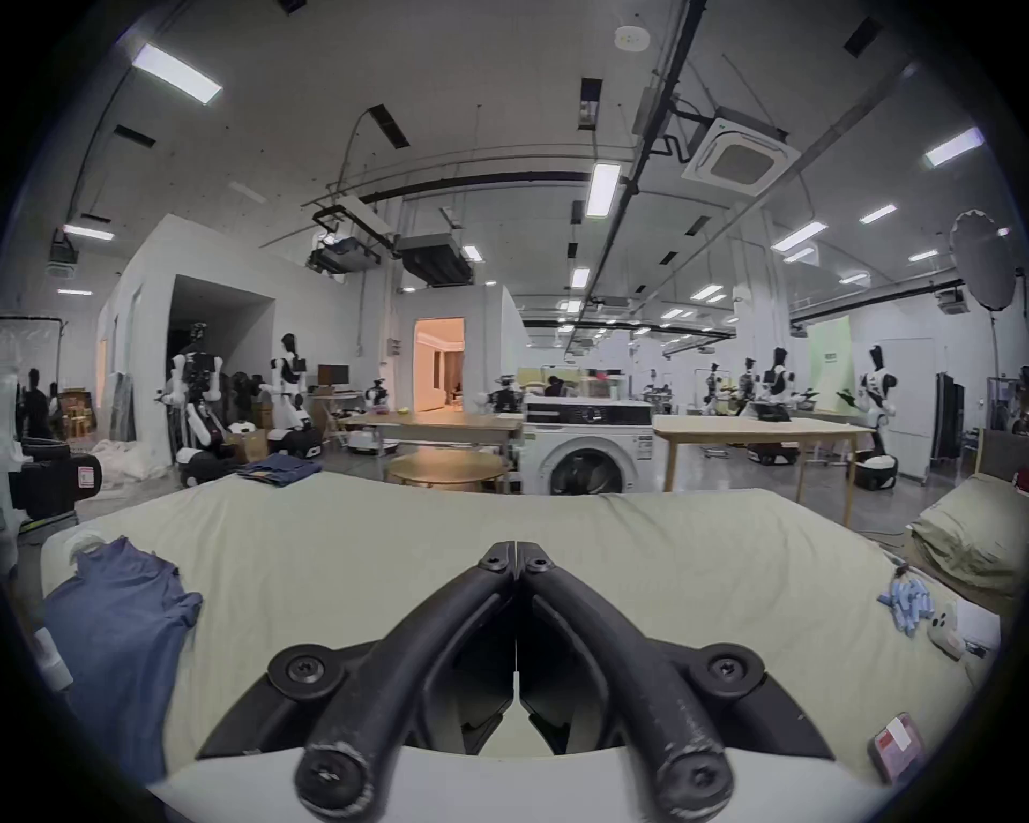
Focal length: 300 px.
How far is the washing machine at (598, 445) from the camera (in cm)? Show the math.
Physical size: about 58.8 cm
Endpoints: (521, 445), (653, 445)
Size in pixels = 653 - 521 = 132 px
Depth = focal length * physical size / size in pixels = 300 * 58.8 / 132 = 133.6 cm
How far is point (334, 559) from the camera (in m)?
0.478
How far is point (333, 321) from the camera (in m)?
5.125
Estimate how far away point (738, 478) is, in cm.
271.3
